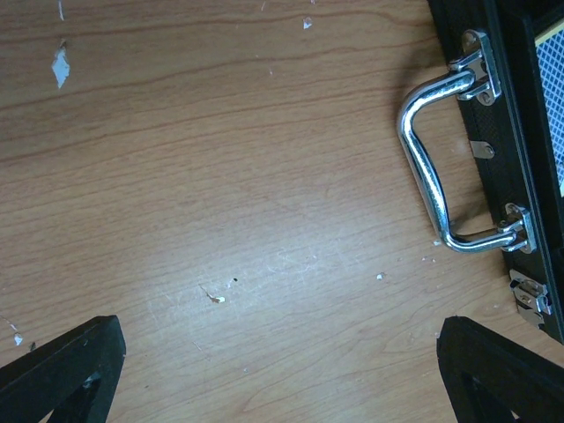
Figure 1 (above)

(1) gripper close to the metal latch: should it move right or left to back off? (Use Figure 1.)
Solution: left
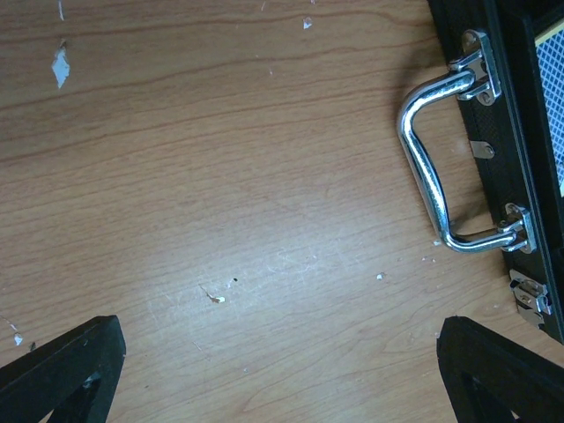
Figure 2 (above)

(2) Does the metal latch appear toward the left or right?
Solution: right
